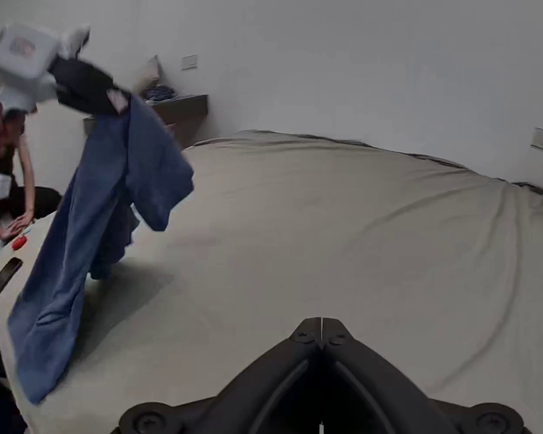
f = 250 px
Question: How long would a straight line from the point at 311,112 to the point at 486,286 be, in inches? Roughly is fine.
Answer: Around 46 in, point to point.

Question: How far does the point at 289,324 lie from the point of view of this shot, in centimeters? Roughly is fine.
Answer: I'd say 35 cm.

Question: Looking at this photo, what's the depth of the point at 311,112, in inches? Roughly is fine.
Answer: 50 in, roughly.

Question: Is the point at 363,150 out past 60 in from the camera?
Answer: No

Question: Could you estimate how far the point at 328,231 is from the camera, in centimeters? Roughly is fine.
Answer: 56 cm from the camera.

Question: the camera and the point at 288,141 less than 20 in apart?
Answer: No

